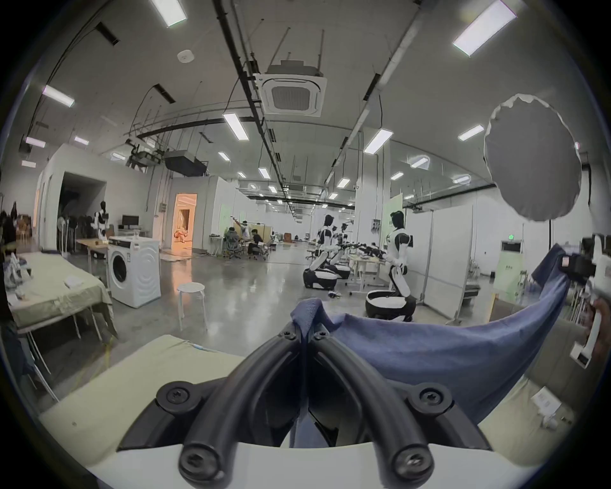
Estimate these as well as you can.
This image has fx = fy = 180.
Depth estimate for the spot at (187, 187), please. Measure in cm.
around 624 cm
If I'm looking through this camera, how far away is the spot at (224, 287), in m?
around 3.18 m
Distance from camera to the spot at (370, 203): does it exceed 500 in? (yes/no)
no
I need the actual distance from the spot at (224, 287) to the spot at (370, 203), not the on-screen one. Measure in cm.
around 517 cm
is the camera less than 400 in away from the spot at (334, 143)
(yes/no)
yes
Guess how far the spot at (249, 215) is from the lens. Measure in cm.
around 810 cm
